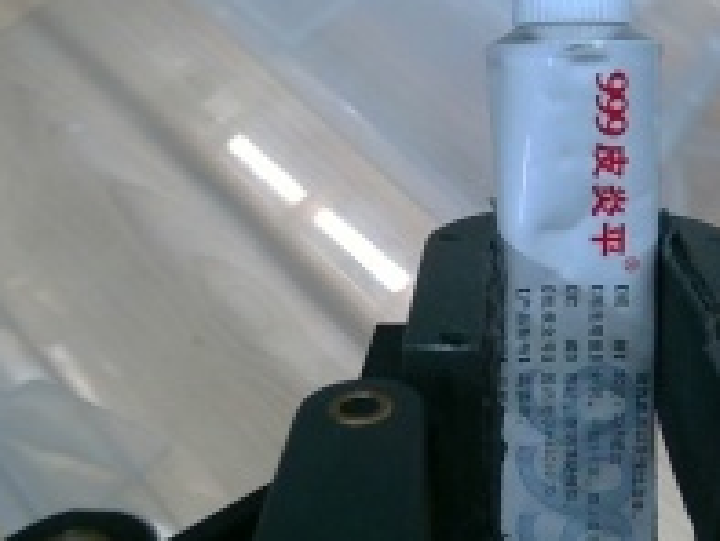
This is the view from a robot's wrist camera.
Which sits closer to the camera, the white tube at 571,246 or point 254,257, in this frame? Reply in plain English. Depth-wise, of the white tube at 571,246 and point 254,257, the nearer is the white tube at 571,246.
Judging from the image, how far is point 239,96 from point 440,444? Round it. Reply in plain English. The 3D distance between point 239,96 and point 440,444 comes to 12 inches.
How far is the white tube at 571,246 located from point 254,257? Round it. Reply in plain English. The distance from the white tube at 571,246 to point 254,257 is 10 inches.
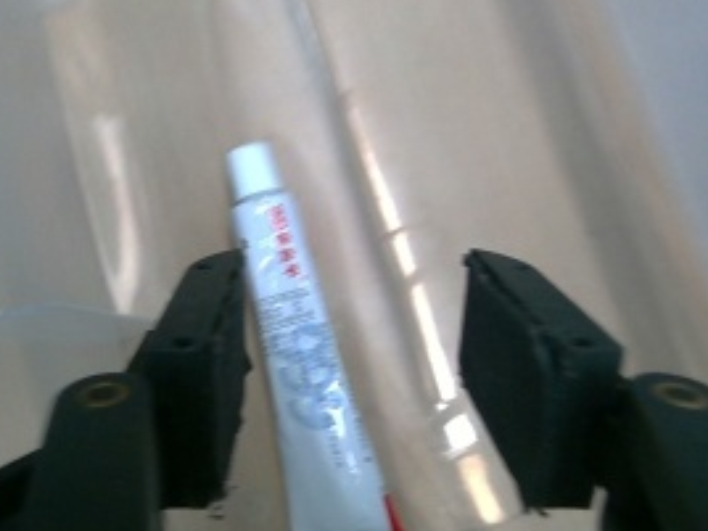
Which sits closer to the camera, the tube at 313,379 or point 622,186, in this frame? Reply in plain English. Depth-wise, of the tube at 313,379 and point 622,186, the nearer is the tube at 313,379.
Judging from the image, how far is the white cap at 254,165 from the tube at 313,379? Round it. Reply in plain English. The 3D distance between the white cap at 254,165 and the tube at 313,379 comes to 3 inches.
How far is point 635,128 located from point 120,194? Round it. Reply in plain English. The distance from point 635,128 to point 120,194 is 7 inches.
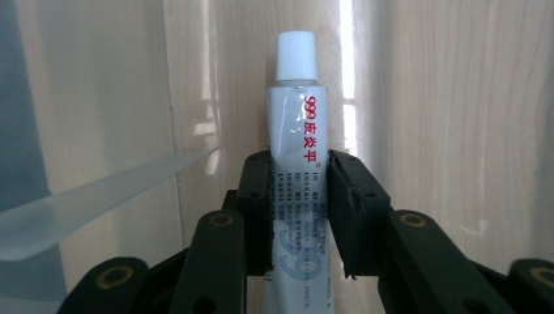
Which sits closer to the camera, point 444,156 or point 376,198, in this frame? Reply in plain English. Depth-wise, of point 444,156 and point 376,198, the nearer is point 376,198.
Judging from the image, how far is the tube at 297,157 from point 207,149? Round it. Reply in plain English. The 3D distance between the tube at 297,157 and point 207,149 comes to 2 inches.
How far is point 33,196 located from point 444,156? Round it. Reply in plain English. The distance from point 33,196 to point 444,156 is 7 inches.
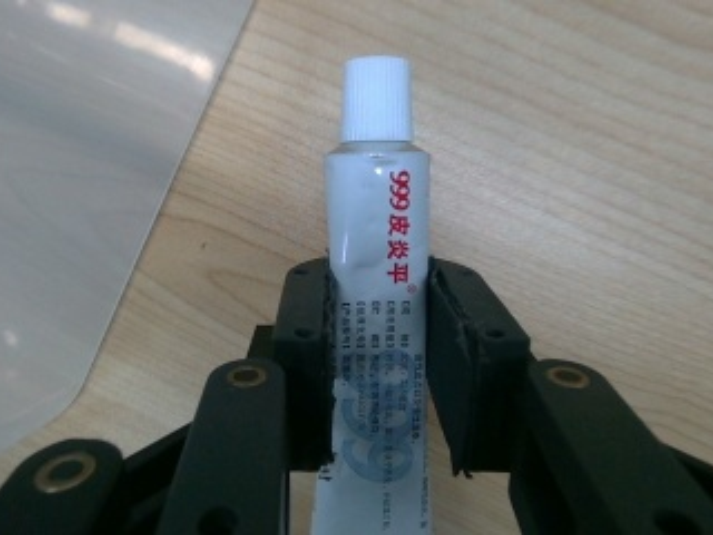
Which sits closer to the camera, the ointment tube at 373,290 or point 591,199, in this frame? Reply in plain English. Depth-wise, of the ointment tube at 373,290 and point 591,199, the nearer is the ointment tube at 373,290.
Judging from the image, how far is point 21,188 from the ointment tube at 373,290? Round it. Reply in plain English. The 3D distance between point 21,188 and the ointment tube at 373,290 comes to 4 inches.
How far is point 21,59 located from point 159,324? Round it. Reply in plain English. The distance from point 21,59 to point 159,324 is 3 inches.
